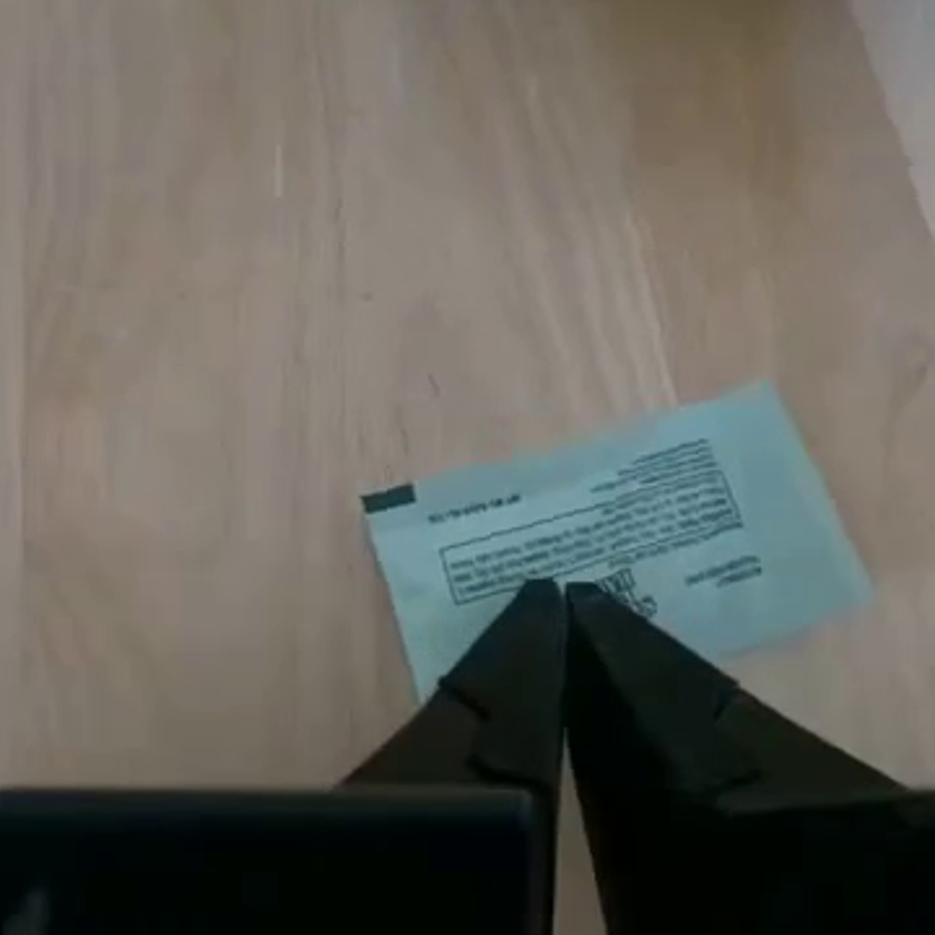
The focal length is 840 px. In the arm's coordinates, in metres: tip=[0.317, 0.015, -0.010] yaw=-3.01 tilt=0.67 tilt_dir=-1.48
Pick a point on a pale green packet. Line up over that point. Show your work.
Pale green packet: at (614, 531)
Where the gripper would land: (553, 616)
Error right in the image ≈ 0.009 m
Error up in the image ≈ 0.012 m
Image right, in the arm's axes = (cos(yaw), sin(yaw)) = (cos(-3.01), sin(-3.01)) = (-0.991, -0.131)
Image up, in the arm's axes = (-sin(yaw), cos(yaw)) = (0.131, -0.991)
Move = error right × image right + error up × image up = 0.009 × (-0.991, -0.131) + 0.012 × (0.131, -0.991) = (-0.007, -0.013) m
New position = tip + move = (0.317, 0.015) + (-0.007, -0.013) = (0.310, 0.002) m
Length of the move = √((-0.007)² + (-0.013)²) = 0.015 m
Lined up before moving (within 0.02 m)? 0.015 < 0.02, so yes
